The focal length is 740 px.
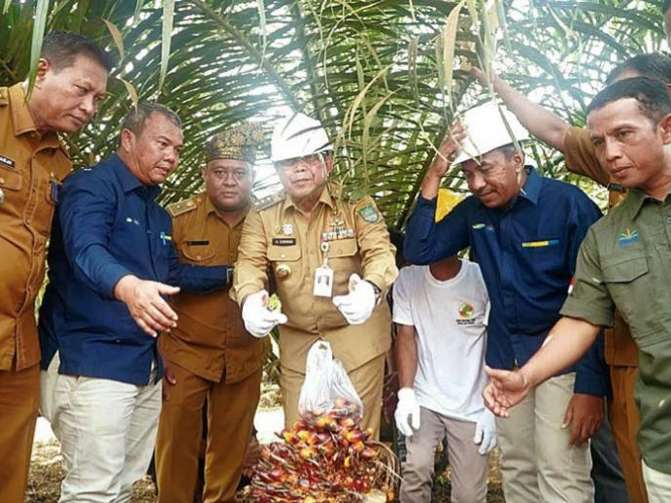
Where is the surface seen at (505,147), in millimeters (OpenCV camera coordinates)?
(586, -360, 2546)

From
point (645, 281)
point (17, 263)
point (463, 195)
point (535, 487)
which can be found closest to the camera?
point (645, 281)

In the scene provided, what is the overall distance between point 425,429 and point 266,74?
1.58m

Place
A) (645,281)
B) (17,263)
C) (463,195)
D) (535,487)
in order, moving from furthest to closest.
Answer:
(463,195) → (535,487) → (17,263) → (645,281)

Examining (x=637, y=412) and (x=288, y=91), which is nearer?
(x=637, y=412)

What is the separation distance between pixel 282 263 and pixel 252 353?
0.64 meters

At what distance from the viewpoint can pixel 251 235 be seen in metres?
2.84

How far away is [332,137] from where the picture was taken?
320cm

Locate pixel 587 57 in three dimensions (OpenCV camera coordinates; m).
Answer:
(0.98, -0.75, 2.86)

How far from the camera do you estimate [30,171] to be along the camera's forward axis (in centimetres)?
227

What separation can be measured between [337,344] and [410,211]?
1.03 metres

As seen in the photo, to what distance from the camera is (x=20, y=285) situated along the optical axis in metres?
2.22

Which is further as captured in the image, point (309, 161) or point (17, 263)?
point (309, 161)

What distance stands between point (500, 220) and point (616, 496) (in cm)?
117

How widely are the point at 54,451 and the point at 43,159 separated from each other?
12.5ft

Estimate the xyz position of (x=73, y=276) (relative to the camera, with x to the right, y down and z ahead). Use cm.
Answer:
(-86, 8, 242)

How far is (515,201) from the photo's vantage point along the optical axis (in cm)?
257

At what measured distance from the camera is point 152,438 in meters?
2.67

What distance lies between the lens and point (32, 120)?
225 centimetres

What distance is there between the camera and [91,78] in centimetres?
223

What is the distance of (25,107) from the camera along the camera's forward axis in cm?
221

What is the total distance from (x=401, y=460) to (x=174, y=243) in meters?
1.41

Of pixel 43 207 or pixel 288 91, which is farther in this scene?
pixel 288 91
